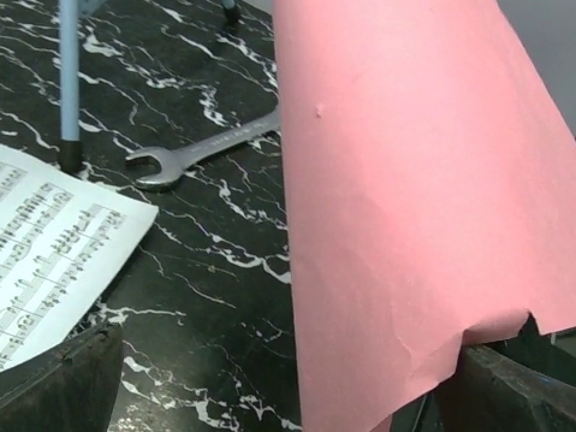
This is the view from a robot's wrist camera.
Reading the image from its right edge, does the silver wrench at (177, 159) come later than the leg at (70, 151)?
no
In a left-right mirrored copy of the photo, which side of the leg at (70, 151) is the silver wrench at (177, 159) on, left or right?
left
